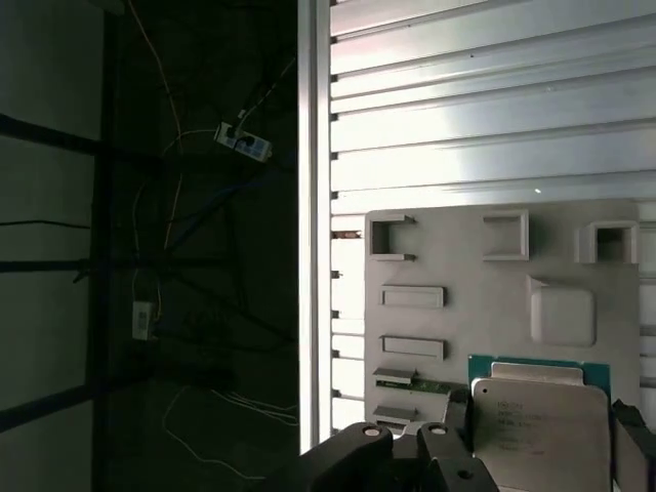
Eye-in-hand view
At what distance from the camera does the surface at (x=80, y=391) appear?
=> 4.7 feet.
For this image, determine the depth of the surface at (x=420, y=86).
=> 1.2 feet.
Camera distance of the surface at (x=304, y=134)?
=> 1.3 feet.
When you look at this picture and think about how far things are from the camera, which would you say is nearer, the surface at (x=475, y=375) or the surface at (x=105, y=101)?
=> The surface at (x=475, y=375).
